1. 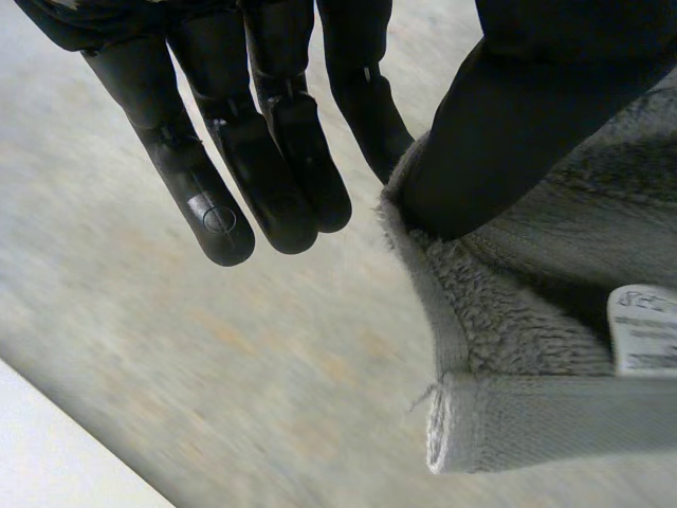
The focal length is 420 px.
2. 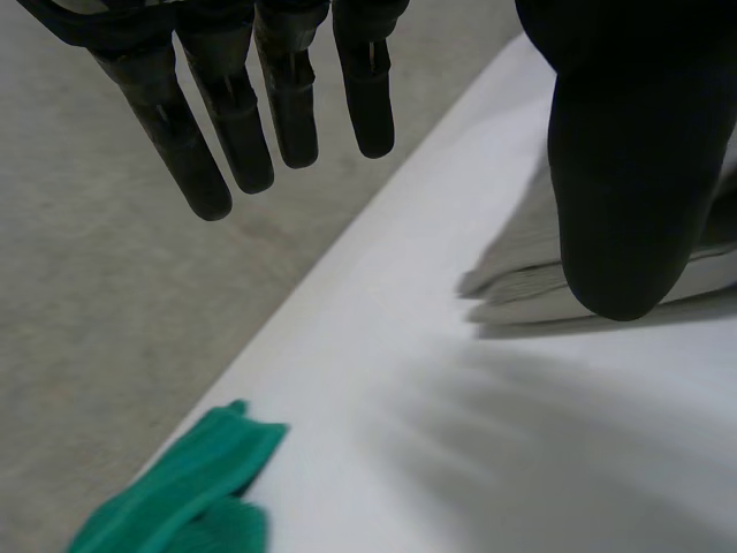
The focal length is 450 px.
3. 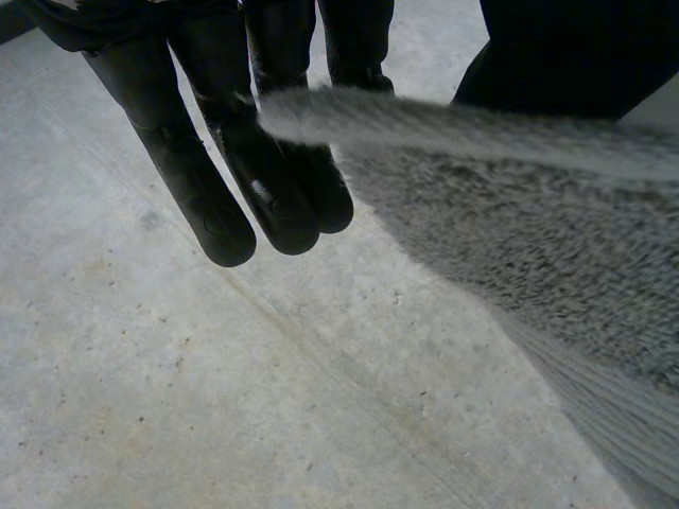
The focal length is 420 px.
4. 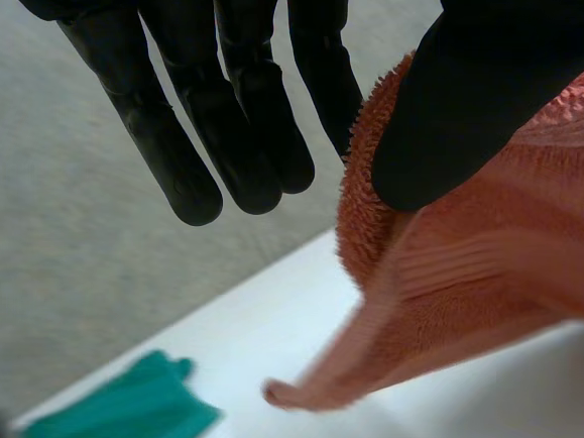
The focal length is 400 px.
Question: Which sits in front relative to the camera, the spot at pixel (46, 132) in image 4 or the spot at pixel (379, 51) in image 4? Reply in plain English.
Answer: The spot at pixel (46, 132) in image 4 sits closer.

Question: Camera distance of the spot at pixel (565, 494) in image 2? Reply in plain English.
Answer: I'd say 6.9in.

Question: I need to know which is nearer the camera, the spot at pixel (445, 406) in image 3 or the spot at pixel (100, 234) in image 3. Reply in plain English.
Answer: The spot at pixel (445, 406) in image 3, by the look of it.

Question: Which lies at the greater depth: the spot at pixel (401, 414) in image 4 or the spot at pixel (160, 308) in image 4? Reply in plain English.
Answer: It's the spot at pixel (160, 308) in image 4.

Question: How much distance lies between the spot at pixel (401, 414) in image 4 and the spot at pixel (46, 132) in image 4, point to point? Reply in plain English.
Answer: About 22.2in, straight-line.

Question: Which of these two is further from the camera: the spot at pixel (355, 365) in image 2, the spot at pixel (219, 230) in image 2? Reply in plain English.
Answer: The farther one is the spot at pixel (219, 230) in image 2.

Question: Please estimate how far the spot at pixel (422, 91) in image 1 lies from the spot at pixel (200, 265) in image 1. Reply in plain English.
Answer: About 15.7in.

